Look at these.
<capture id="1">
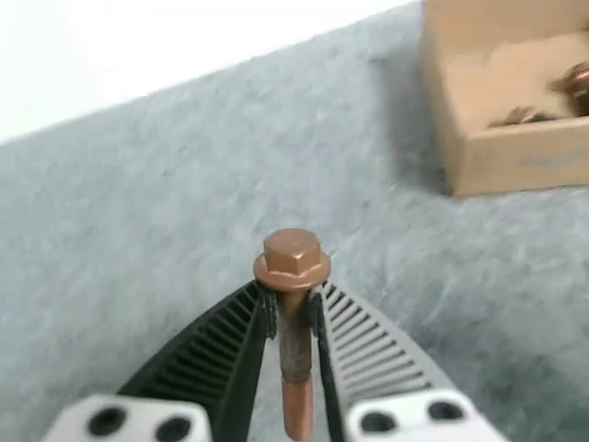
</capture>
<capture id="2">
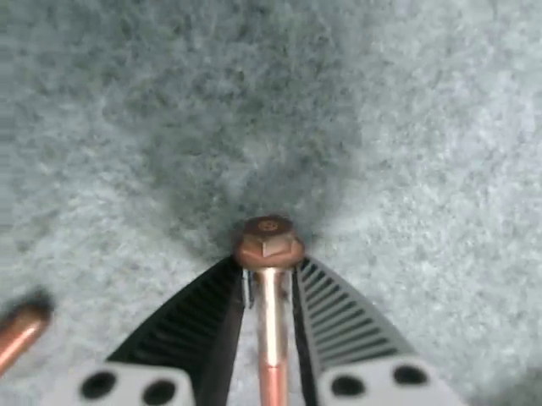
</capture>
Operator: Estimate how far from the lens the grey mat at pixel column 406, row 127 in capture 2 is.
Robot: roughly 11.8 cm
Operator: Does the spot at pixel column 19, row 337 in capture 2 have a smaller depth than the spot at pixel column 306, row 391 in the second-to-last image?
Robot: yes
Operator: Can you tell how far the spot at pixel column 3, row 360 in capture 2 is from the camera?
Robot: roughly 10.4 cm
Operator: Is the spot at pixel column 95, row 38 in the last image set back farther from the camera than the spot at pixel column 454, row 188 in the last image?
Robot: no
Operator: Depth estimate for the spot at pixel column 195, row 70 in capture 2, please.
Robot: roughly 9.9 cm
